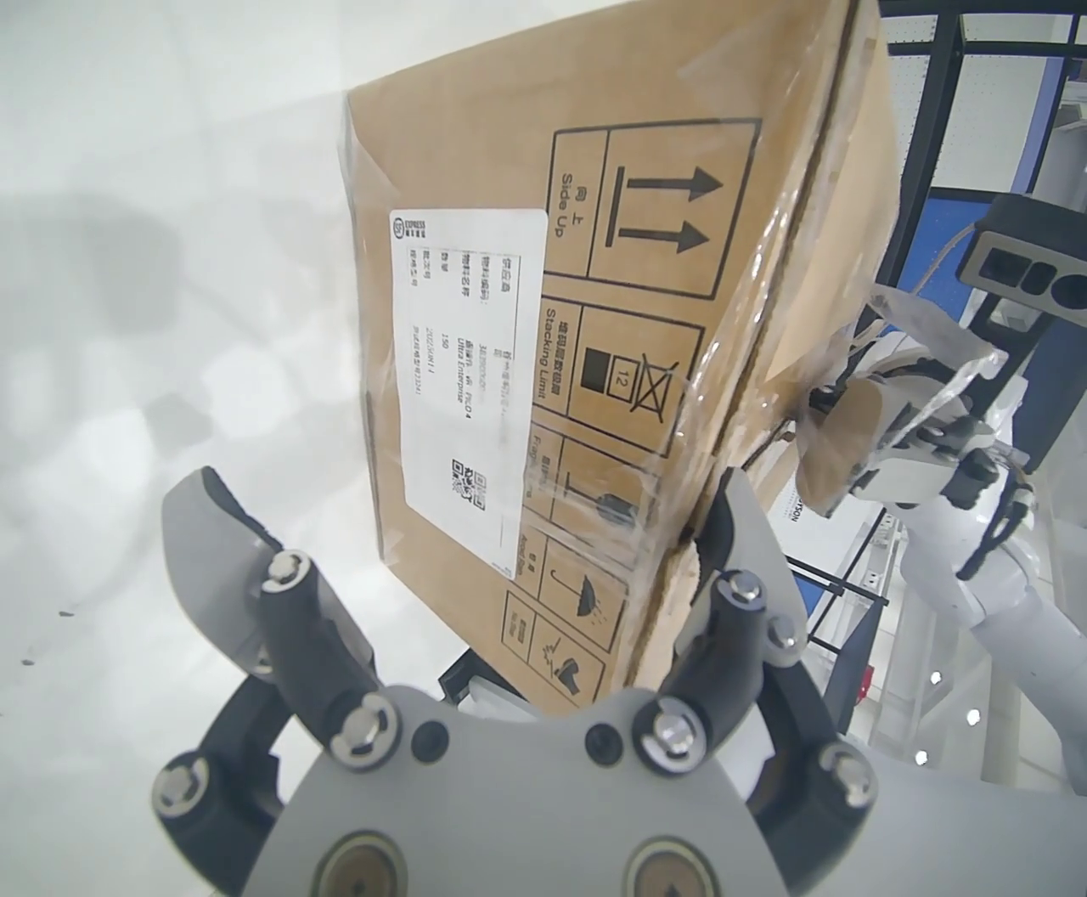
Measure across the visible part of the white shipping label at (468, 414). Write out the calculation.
Actual size ≈ 12.3 cm
Edges: (468, 210), (468, 550)
Size in the image = 550 - 210 = 340 px
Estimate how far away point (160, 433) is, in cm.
13.9
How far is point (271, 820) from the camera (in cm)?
6.2
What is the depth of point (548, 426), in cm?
12.0
